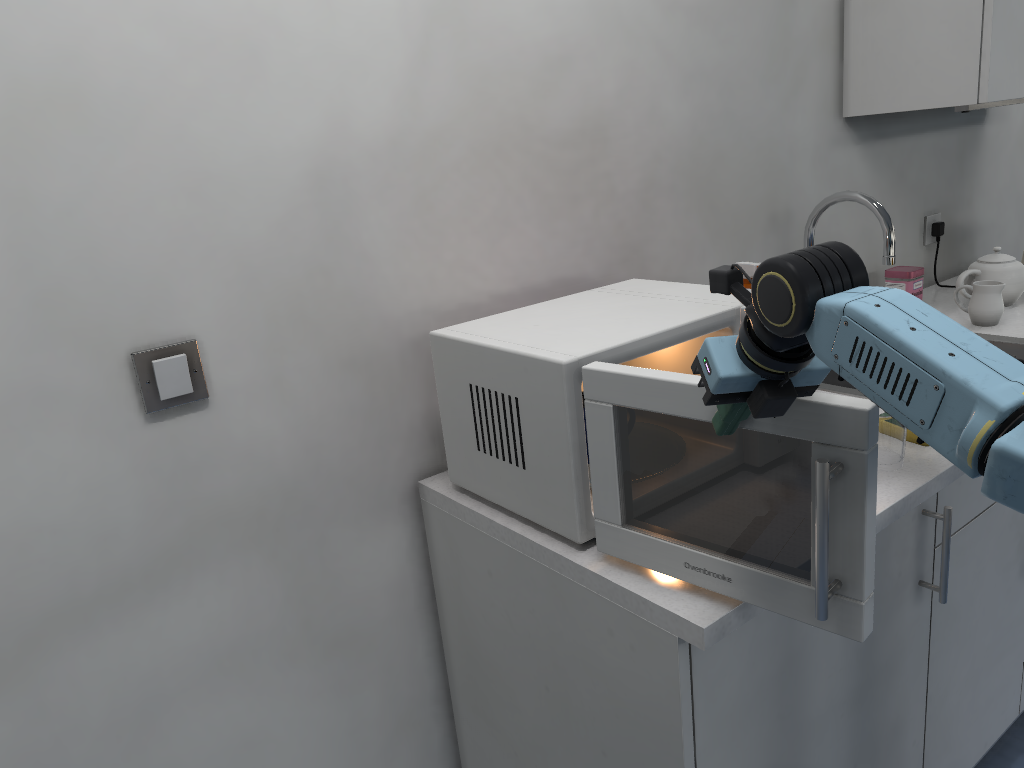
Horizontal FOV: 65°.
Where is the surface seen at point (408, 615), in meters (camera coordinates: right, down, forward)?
(-0.183, 0.409, 1.407)

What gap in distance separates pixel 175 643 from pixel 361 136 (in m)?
0.798

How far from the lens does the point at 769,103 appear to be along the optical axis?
5.817 ft

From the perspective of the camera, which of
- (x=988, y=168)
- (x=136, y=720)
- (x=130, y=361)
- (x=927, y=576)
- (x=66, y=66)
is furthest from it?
(x=988, y=168)

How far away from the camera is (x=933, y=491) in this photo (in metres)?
1.185

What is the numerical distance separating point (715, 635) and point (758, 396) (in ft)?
1.070

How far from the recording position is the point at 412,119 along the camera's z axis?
49.20 inches

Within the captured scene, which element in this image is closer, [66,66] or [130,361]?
[66,66]

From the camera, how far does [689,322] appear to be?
1129 mm

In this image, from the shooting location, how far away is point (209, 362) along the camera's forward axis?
44.18 inches

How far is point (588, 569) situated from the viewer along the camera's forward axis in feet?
3.391

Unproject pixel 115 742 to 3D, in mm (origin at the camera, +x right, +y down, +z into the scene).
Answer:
(-564, 510, 1132)

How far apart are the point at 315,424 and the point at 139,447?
254 mm

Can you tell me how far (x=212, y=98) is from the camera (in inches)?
41.97

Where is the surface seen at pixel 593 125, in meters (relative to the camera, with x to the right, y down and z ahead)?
(0.151, -0.479, 1.475)

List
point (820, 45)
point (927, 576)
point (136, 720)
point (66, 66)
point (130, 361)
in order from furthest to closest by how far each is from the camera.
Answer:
point (820, 45) → point (927, 576) → point (136, 720) → point (130, 361) → point (66, 66)

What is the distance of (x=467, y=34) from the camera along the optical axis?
1283 millimetres

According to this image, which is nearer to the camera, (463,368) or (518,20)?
(463,368)

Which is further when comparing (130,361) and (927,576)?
(927,576)

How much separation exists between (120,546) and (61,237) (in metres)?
0.418

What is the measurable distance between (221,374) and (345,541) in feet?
1.148

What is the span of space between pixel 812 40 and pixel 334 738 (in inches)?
69.84

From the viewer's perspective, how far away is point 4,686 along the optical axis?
103.3 cm
